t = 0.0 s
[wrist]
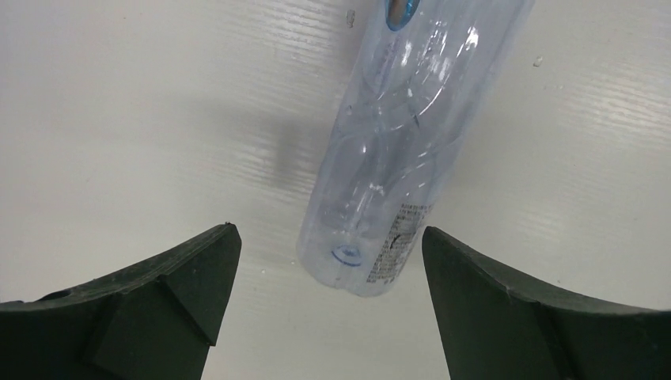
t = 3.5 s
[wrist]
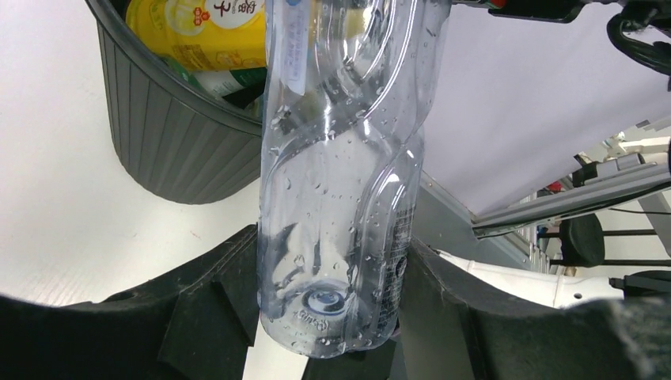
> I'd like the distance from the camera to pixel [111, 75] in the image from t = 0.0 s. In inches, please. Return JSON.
{"value_in": 7.0}
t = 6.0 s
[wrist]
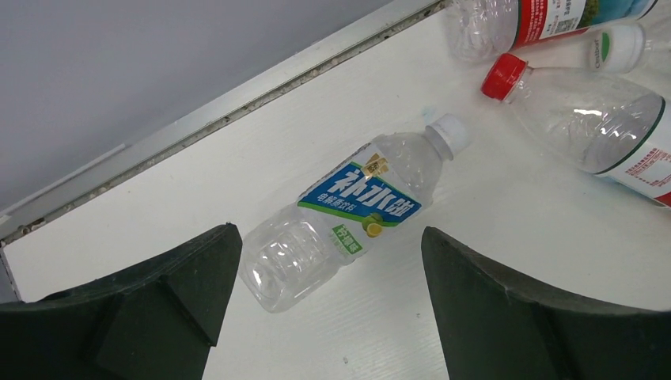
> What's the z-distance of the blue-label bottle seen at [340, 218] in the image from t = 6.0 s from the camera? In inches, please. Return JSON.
{"value_in": 9.4}
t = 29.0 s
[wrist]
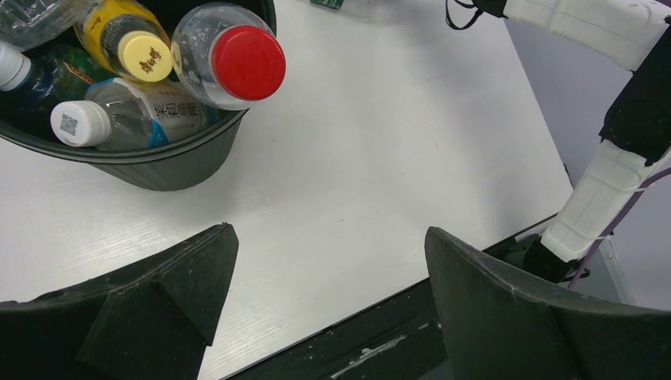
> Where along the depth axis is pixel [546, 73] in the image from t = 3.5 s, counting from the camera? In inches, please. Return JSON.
{"value_in": 20.7}
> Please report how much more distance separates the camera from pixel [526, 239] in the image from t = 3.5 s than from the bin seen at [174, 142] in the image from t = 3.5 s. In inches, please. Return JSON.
{"value_in": 24.2}
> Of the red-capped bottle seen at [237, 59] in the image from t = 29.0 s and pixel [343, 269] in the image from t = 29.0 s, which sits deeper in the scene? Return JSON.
{"value": "pixel [343, 269] in the image from t = 29.0 s"}
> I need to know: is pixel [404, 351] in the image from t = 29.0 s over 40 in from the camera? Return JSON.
{"value": false}
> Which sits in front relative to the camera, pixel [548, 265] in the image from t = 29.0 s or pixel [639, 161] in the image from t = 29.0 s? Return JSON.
{"value": "pixel [639, 161] in the image from t = 29.0 s"}
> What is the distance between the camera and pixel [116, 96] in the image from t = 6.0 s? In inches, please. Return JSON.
{"value_in": 10.8}
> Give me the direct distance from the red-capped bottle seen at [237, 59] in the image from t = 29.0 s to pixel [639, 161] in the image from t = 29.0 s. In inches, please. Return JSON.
{"value_in": 18.7}
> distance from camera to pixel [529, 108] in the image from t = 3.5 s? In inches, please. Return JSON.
{"value_in": 22.8}
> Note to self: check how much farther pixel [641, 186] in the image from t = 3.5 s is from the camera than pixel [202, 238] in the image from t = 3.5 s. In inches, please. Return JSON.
{"value_in": 3.6}
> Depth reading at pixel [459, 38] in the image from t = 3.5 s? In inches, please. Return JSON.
{"value_in": 20.2}
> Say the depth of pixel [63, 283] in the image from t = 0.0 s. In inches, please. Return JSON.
{"value_in": 9.2}
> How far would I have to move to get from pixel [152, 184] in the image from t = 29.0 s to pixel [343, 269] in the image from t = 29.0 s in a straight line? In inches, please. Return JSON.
{"value_in": 12.0}
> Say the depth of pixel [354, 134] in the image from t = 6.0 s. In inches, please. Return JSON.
{"value_in": 12.0}
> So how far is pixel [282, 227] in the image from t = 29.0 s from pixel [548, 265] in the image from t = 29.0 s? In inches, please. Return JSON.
{"value_in": 17.1}
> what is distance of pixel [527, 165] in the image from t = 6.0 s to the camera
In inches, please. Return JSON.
{"value_in": 11.1}
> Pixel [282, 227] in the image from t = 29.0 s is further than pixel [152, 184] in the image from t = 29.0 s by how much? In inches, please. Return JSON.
{"value_in": 5.6}
